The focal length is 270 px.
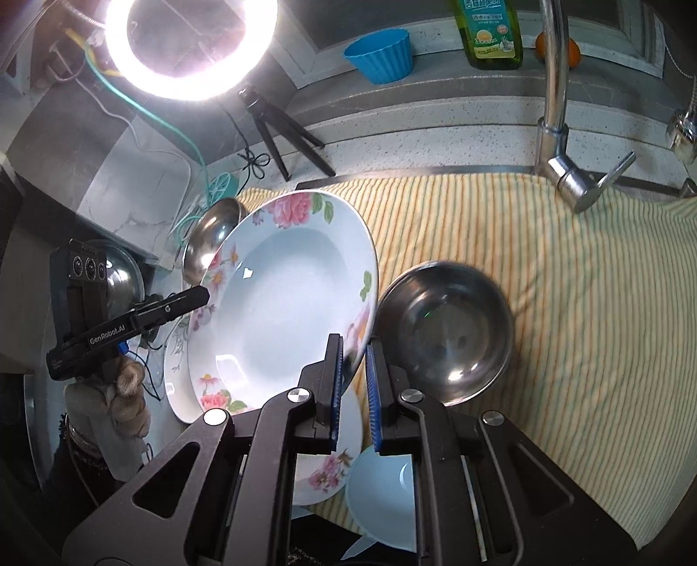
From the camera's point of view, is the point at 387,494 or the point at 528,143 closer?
the point at 387,494

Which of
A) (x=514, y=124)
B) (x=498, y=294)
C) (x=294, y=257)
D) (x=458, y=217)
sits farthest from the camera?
(x=514, y=124)

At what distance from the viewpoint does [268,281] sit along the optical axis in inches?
8.34

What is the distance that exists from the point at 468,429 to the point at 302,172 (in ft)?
1.638

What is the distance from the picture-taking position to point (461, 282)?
19.7cm

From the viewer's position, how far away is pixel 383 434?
65 mm

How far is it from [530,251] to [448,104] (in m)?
0.262

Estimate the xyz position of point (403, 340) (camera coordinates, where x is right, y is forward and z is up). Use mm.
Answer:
(46, 223, -55)

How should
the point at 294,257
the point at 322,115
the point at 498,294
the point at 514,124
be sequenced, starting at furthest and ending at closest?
the point at 322,115 → the point at 514,124 → the point at 294,257 → the point at 498,294

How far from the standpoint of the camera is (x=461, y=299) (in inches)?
8.10

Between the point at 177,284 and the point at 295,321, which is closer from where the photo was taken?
the point at 295,321

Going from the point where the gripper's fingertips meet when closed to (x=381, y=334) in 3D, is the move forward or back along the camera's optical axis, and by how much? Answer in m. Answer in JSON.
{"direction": "forward", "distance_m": 0.085}

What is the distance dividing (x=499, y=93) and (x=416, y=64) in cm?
15.0

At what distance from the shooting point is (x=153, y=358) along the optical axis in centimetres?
51.9

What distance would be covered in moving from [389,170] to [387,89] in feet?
0.448

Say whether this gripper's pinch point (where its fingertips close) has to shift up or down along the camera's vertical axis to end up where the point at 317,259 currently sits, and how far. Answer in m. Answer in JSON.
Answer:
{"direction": "up", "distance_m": 0.048}

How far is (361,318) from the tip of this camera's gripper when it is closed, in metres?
0.016

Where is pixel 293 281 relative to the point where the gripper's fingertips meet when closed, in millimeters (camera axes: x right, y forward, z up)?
(-43, 68, 32)

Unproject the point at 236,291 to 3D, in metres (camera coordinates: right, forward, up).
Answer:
(-0.099, 0.221, -0.014)

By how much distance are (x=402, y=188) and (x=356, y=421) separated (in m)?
0.270

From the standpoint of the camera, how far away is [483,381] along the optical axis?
16.6 centimetres

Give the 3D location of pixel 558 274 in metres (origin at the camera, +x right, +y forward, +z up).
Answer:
(0.199, 0.200, 0.002)

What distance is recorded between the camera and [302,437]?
0.064m

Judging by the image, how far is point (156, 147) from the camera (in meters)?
0.520

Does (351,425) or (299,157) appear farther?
(299,157)

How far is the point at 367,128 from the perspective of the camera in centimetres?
42.3

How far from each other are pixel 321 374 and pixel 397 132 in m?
0.439
